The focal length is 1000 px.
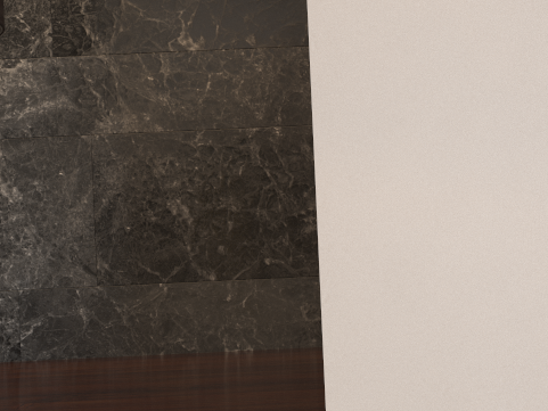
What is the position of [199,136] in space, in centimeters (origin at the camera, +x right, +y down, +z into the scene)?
(-14, -13, 186)

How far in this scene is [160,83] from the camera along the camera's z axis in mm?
1864

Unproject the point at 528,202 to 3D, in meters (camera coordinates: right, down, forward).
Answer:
(0.23, 0.00, 0.89)

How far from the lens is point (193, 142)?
1863 mm

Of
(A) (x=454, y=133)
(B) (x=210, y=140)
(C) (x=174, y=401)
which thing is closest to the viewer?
(A) (x=454, y=133)

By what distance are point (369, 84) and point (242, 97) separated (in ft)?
3.24

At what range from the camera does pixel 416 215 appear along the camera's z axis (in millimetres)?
888

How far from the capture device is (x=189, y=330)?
6.15ft

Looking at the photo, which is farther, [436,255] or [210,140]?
[210,140]

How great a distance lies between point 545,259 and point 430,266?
0.34ft

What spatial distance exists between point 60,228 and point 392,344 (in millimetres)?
1113

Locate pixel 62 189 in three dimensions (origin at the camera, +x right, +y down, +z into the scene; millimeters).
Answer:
(-388, -31, 1881)

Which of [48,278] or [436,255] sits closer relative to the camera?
[436,255]

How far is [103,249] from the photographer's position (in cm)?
188

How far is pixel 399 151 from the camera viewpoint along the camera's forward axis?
0.89 metres

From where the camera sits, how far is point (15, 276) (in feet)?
6.21

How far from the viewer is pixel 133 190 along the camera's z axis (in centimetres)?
187

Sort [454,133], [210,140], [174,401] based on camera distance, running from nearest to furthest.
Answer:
[454,133] → [174,401] → [210,140]

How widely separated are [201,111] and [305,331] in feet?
1.48

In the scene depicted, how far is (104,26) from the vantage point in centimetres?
187

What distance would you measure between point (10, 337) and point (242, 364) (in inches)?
18.1

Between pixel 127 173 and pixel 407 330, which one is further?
pixel 127 173

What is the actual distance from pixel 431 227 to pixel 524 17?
208 millimetres
